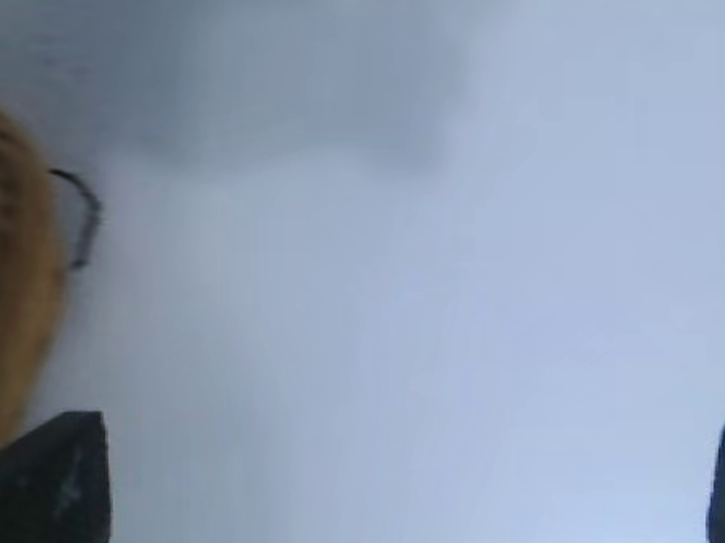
The z-distance from the camera to the point at (81, 186) is 30.1 cm.
The point at (508, 39) appears at a camera distance of 28.6 cm.
The distance between the lens and the point at (462, 178) is 28.7 cm.
The distance from the camera to the point at (12, 517) is 9.7 cm.
Seen from the camera, the point at (298, 471) lies at a depth of 29.3 cm.
The point at (432, 241) appears at a camera distance of 28.8 cm.
The camera sees the point at (214, 461) at a depth of 29.6 cm.
